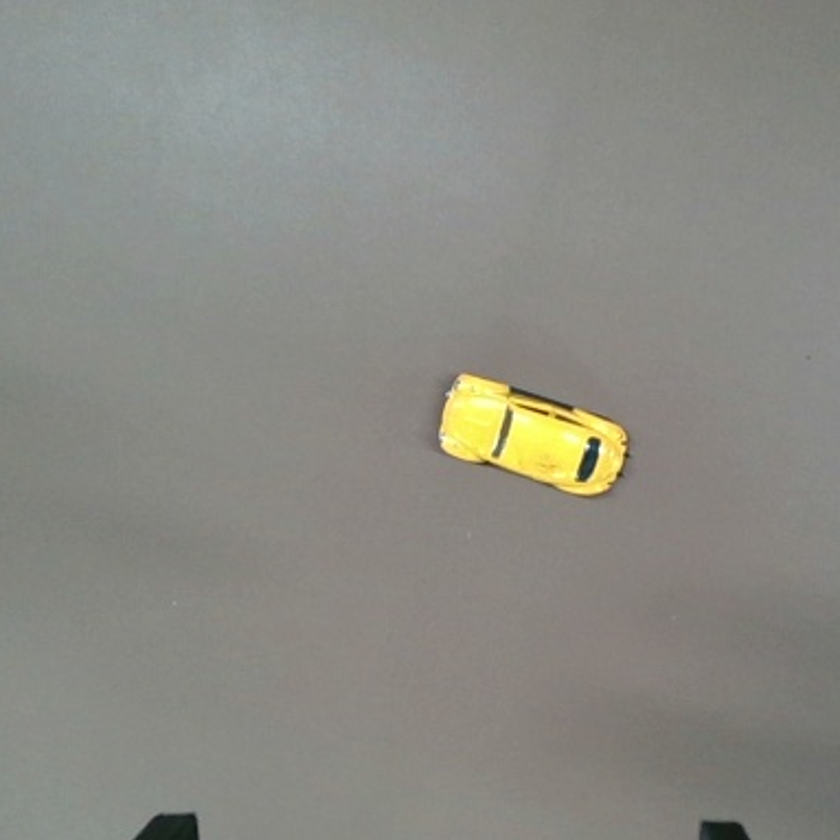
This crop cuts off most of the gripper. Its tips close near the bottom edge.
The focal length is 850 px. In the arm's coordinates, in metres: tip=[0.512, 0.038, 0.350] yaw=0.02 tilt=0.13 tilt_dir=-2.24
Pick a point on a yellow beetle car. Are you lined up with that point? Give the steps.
Yellow beetle car: pixel (514, 428)
Spot straight below the gripper: (535, 504)
Gap right in the picture ≈ -0.010 m
Gap up in the picture ≈ 0.048 m
Picture right, in the arm's axes = (cos(yaw), sin(yaw)) = (cos(0.02), sin(0.02)) = (1.000, 0.020)
Picture up, in the arm's axes = (-sin(yaw), cos(yaw)) = (-0.020, 1.000)
Move = gap right × picture right + gap up × picture up = -0.010 × (1.000, 0.020) + 0.048 × (-0.020, 1.000) = (-0.011, 0.048) m
New position = tip + move = (0.512, 0.038) + (-0.011, 0.048) = (0.501, 0.086) m
Distance to move = √((-0.011)² + 0.048²) = 0.049 m
Lined up (within 0.02 m)? 0.049 ≥ 0.02, so no
